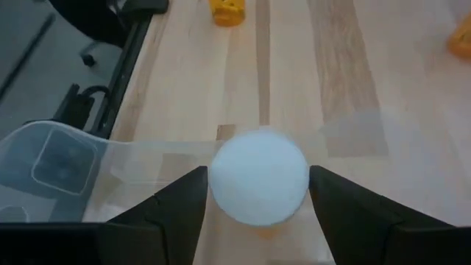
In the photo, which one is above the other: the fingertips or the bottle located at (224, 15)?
The bottle located at (224, 15)
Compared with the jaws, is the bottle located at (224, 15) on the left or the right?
Left
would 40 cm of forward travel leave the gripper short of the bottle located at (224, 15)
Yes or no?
No
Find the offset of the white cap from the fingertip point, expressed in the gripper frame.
Left by 0.0 cm, then up by 0.4 cm, then back by 0.1 cm
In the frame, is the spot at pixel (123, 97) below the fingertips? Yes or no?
No
